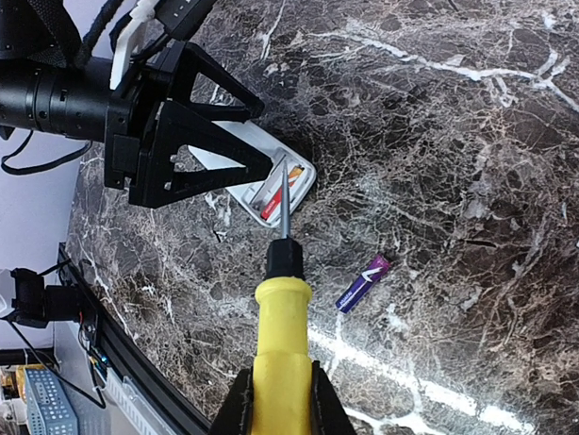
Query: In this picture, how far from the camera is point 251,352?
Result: About 9.5 inches.
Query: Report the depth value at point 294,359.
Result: Its depth is about 3.2 inches.
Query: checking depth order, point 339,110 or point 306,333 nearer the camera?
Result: Point 306,333 is closer to the camera.
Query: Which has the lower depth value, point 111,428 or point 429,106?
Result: It looks like point 429,106 is nearer.
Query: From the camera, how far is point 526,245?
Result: The camera is 5.5 inches from point 526,245.
